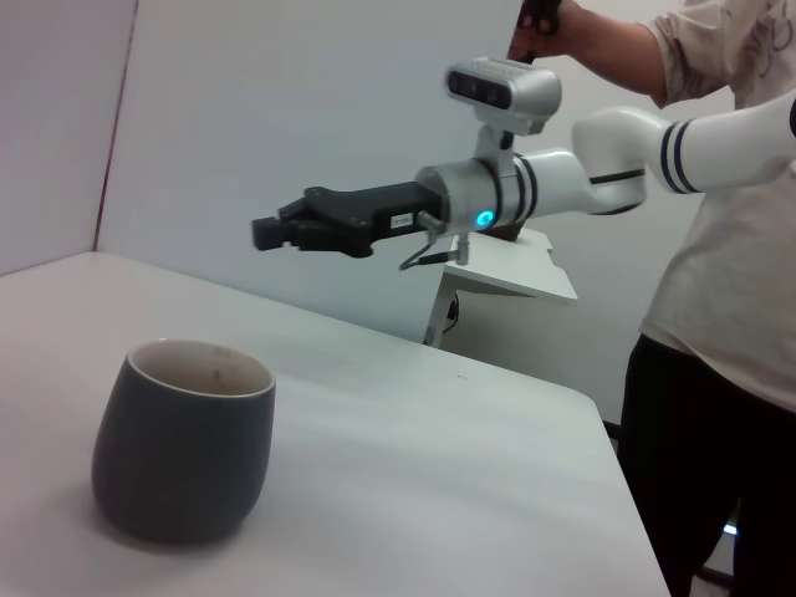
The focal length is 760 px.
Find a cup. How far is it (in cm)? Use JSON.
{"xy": [184, 440], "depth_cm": 38.0}
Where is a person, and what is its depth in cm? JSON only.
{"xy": [721, 312], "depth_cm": 84.8}
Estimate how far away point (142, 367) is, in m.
0.415
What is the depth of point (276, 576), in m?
0.392
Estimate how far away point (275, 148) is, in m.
0.829
